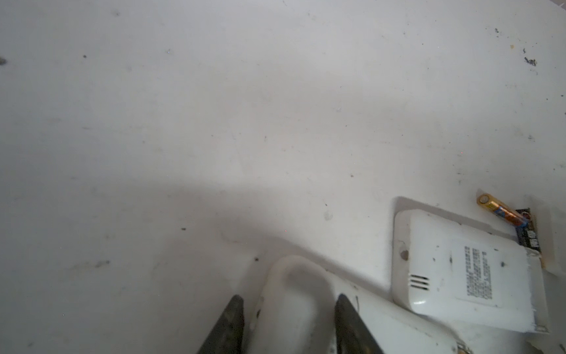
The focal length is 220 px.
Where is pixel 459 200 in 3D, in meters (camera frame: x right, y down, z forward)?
(0.129, 0.016, 0.159)

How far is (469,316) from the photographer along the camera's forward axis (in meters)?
0.121

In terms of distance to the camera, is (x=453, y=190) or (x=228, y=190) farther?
(x=453, y=190)

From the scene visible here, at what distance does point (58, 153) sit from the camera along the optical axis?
8.9cm

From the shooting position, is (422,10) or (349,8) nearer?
(349,8)

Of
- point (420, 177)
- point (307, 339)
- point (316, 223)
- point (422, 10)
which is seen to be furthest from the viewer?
point (422, 10)

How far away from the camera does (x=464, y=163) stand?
0.171 m

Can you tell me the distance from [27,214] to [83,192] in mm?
17

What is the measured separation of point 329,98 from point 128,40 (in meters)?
0.110

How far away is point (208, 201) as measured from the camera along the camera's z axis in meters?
0.104

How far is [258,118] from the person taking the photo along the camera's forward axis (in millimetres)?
121

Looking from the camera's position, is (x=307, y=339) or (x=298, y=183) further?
(x=298, y=183)

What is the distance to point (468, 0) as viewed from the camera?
0.244 meters

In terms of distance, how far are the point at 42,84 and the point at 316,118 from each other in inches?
4.94

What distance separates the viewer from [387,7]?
0.187 m

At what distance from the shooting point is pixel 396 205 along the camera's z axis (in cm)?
13.9

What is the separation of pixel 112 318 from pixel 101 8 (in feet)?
0.425

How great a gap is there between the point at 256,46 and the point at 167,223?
10.3cm

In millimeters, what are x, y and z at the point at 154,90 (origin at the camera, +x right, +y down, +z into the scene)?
(-61, -39, 107)

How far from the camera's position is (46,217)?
84 millimetres

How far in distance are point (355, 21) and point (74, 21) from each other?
16.9cm

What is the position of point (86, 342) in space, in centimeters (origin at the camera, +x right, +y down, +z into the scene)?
(-7.0, 5.5, 8.0)

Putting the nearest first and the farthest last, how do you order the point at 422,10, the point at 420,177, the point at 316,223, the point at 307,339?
the point at 307,339
the point at 316,223
the point at 420,177
the point at 422,10
